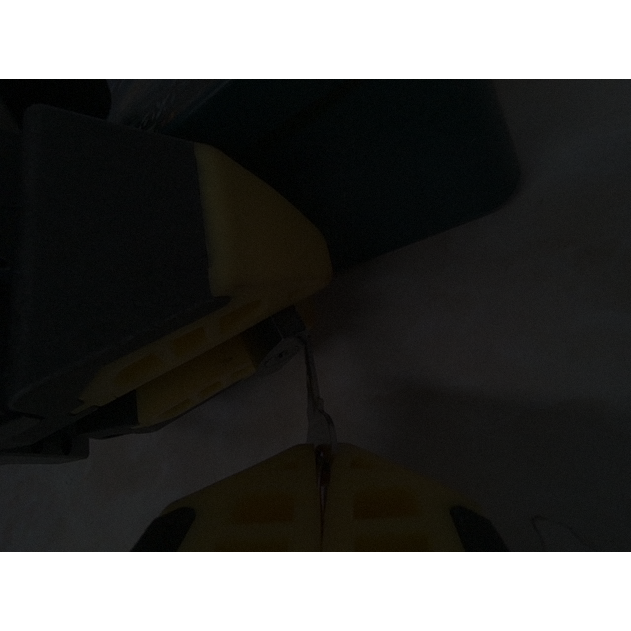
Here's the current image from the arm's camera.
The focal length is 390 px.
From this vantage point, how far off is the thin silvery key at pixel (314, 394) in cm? 10.2
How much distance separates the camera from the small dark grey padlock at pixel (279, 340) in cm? 9.6
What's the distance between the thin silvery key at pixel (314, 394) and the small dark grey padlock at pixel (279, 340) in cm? 1.8
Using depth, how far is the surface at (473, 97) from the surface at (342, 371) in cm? 8.5
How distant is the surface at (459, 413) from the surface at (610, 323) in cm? 4.1
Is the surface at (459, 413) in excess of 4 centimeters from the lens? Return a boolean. True
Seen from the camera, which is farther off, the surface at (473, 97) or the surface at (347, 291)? surface at (347, 291)
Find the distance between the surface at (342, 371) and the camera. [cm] 13.0
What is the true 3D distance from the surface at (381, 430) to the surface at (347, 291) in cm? 5.3
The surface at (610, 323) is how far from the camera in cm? 8.9
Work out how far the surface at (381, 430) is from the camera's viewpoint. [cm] 11.3
